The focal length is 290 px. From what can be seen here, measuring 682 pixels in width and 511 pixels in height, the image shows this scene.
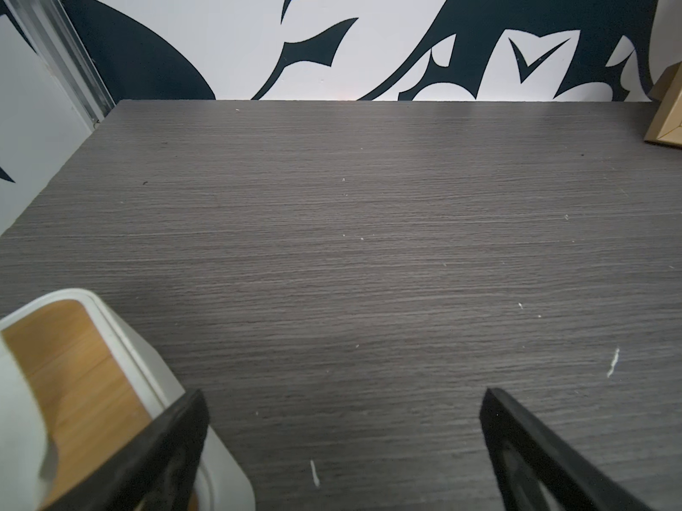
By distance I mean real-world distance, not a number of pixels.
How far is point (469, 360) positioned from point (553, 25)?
17.42 inches

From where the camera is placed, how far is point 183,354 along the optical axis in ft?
0.571

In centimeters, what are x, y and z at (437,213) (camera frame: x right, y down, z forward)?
(8.6, -3.5, 25.2)

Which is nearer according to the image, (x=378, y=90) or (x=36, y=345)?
(x=36, y=345)

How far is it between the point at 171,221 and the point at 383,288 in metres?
0.183

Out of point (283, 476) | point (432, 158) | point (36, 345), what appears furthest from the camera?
point (432, 158)

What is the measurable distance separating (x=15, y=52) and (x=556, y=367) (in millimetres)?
566

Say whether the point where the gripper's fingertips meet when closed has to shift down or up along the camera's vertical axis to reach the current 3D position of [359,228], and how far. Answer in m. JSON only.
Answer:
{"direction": "up", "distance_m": 0.069}

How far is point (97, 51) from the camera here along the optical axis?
35.4cm

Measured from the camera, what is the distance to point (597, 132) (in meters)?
0.342

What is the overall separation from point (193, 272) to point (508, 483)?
0.206 metres

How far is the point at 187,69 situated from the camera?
372 mm

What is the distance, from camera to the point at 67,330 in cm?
11.8

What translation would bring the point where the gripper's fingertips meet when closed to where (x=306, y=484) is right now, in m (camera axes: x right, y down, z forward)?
(-0.016, 0.054, 0.044)

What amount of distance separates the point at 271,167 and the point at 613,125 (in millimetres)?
426

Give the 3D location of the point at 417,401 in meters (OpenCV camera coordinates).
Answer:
(0.043, 0.076, 0.162)

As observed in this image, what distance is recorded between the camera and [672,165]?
0.304m

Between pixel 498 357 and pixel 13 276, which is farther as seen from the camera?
pixel 13 276

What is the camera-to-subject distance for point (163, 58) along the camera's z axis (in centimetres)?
36.2

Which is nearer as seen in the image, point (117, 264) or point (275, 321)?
point (275, 321)

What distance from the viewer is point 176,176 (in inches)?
10.82

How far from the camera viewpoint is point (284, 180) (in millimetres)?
275

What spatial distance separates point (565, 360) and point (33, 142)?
53.8cm

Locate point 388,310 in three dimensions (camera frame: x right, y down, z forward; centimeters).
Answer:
(3.3, 3.4, 19.5)

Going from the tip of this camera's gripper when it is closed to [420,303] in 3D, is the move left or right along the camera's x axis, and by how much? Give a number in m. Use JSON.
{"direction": "right", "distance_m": 0.055}

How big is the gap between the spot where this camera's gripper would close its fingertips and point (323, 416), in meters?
0.070

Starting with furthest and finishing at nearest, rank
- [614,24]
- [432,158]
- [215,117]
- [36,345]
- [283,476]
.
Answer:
[614,24] → [215,117] → [432,158] → [283,476] → [36,345]
